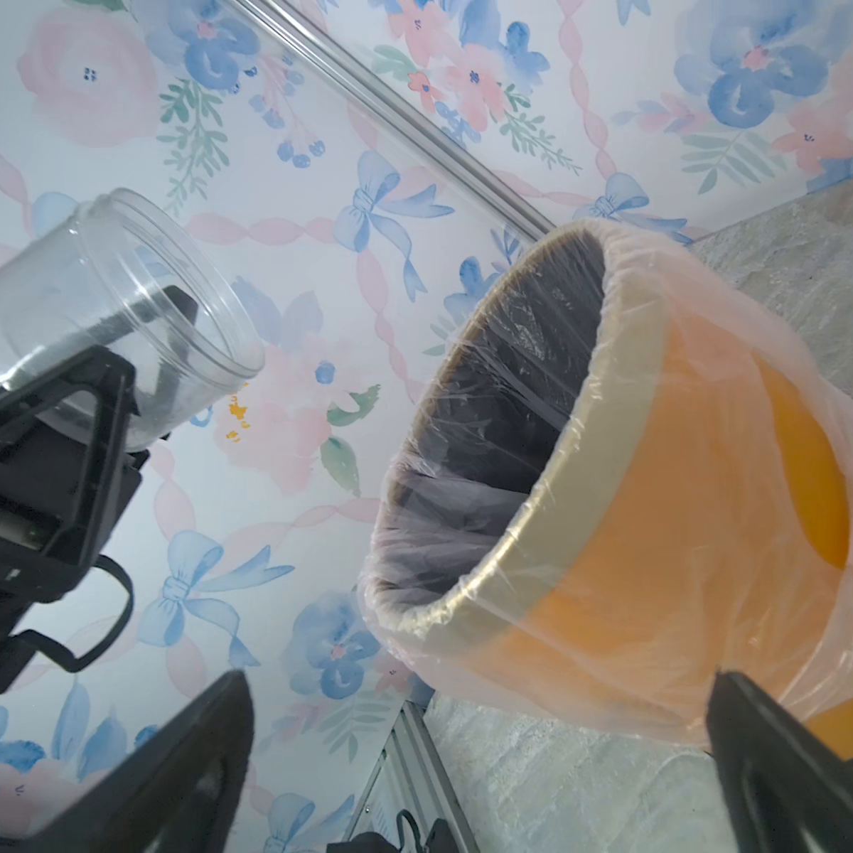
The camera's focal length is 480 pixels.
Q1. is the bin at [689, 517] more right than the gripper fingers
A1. Yes

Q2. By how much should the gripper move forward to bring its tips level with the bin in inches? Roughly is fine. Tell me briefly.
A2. 3 in from the fingertips.

